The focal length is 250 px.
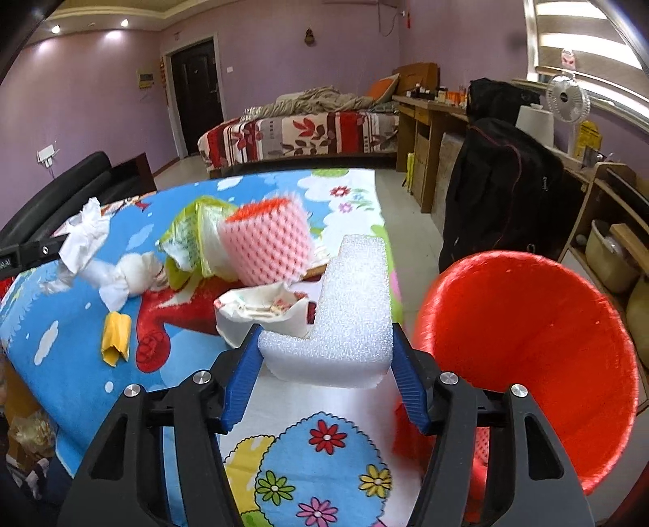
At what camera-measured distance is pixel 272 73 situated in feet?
8.853

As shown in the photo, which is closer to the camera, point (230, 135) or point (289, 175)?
point (289, 175)

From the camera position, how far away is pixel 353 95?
2.547 metres

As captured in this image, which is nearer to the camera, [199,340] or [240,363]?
[240,363]

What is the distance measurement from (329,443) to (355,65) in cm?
381.2

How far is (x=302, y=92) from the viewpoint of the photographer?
101.71 inches

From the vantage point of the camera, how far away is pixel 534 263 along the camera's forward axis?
0.209 m

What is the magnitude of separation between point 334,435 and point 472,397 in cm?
11.6

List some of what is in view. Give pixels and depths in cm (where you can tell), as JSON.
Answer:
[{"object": "green-yellow wrapper", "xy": [191, 238], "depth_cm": 22.6}, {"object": "yellow wrapper", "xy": [116, 337], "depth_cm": 17.6}, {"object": "black bag", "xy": [499, 190], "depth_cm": 54.5}, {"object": "white wad", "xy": [134, 271], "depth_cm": 24.2}, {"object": "white L-shaped foam block", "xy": [349, 320], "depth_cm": 11.0}, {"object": "pink foam net sleeve", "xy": [264, 243]}]

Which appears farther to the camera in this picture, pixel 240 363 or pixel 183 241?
pixel 183 241

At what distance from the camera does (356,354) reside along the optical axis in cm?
9.9

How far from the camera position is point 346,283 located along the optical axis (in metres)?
0.127

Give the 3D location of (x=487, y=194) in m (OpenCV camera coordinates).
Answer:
(0.474, -0.216, 0.605)

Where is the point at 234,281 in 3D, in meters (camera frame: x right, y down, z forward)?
(-0.102, 0.015, 0.265)

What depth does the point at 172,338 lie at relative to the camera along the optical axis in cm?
20.7

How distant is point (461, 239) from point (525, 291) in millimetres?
647

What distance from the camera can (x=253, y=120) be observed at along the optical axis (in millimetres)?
2017

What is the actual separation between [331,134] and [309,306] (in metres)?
2.119
